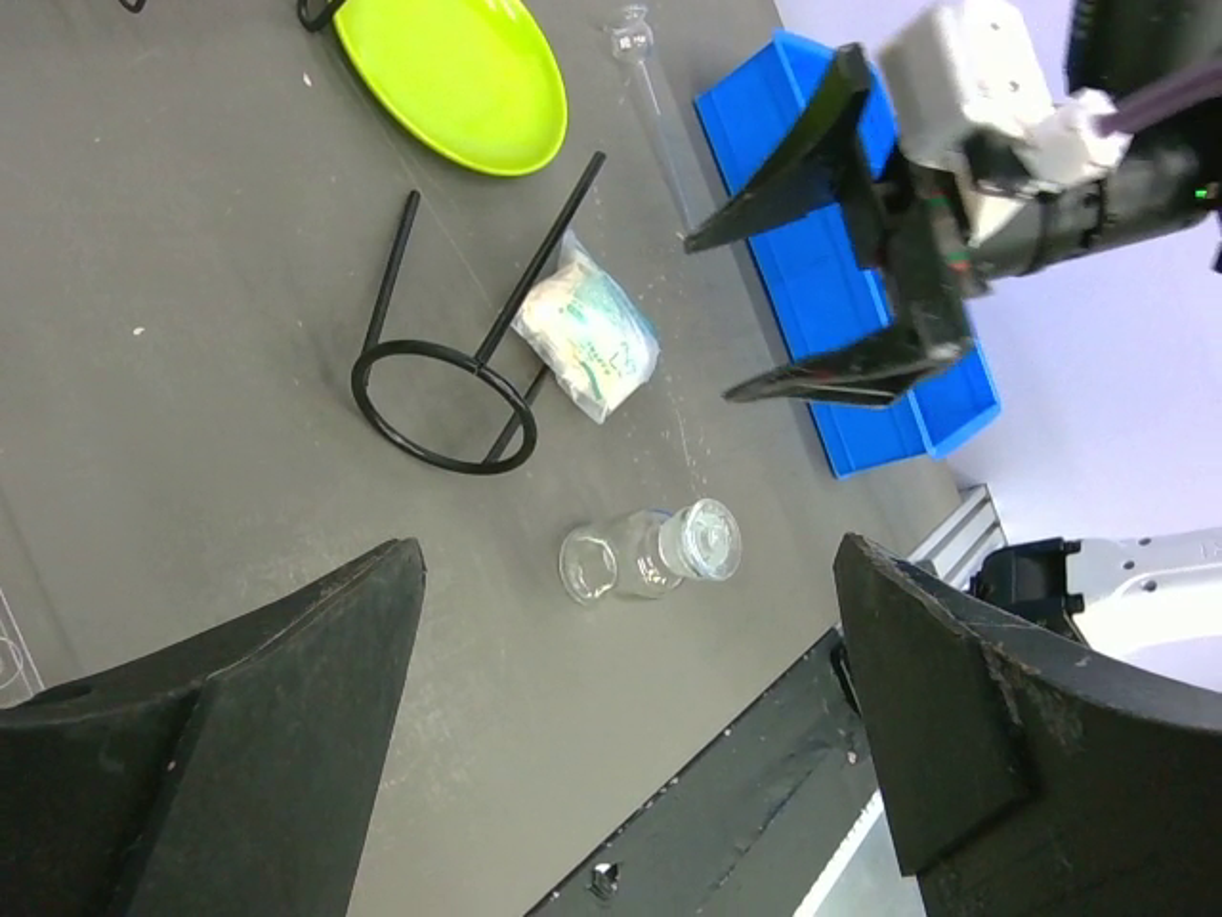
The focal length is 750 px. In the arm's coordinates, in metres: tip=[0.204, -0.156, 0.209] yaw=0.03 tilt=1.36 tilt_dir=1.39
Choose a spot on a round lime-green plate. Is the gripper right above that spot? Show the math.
Round lime-green plate: at (464, 71)
Where the gripper would land: (278, 659)
Error right in the image ≈ 0.038 m
Error up in the image ≈ 0.331 m
Image right, in the arm's axes = (cos(yaw), sin(yaw)) = (cos(0.03), sin(0.03)) = (1.000, 0.030)
Image up, in the arm's axes = (-sin(yaw), cos(yaw)) = (-0.030, 1.000)
Move = error right · image right + error up · image up = 0.038 · (1.000, 0.030) + 0.331 · (-0.030, 1.000) = (0.028, 0.332) m
Goal = tip + move = (0.204, -0.156) + (0.028, 0.332) = (0.232, 0.176) m
Length of the move = √(0.028² + 0.332²) = 0.333 m
Lined up (within 0.02 m)? 0.333 ≥ 0.02, so no
